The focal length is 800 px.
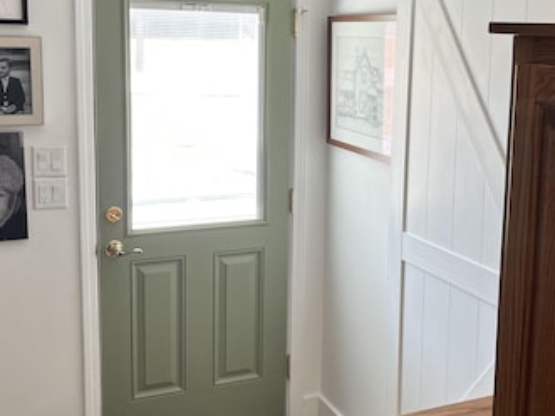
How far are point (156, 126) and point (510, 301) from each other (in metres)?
2.23

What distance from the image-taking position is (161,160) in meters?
3.21

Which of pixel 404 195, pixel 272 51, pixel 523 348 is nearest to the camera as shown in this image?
pixel 523 348

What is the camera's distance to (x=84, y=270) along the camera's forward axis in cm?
315

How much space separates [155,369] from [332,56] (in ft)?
4.82

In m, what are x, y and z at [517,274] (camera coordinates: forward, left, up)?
(1.12, -0.34, -0.09)

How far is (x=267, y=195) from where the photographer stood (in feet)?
11.1

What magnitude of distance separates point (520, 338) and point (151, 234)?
228 cm

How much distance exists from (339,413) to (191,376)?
25.2 inches

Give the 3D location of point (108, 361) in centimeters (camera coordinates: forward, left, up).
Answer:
(329, 66, -60)

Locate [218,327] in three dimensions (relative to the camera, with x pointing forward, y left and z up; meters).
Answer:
(3.43, 0.24, -0.50)

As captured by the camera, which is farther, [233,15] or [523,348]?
[233,15]

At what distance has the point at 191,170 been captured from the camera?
327 cm

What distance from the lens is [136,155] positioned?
3173 millimetres

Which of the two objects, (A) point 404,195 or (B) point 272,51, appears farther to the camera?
(B) point 272,51

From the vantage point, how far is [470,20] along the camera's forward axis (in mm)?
2296

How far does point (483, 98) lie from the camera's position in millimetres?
2245

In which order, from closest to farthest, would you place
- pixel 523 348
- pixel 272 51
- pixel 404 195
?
pixel 523 348 < pixel 404 195 < pixel 272 51

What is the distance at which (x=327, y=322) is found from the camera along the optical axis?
11.5 feet

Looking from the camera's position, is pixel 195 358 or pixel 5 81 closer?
pixel 5 81

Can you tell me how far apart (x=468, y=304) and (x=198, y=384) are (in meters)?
1.44

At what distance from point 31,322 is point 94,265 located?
31cm

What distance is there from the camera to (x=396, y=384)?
293cm
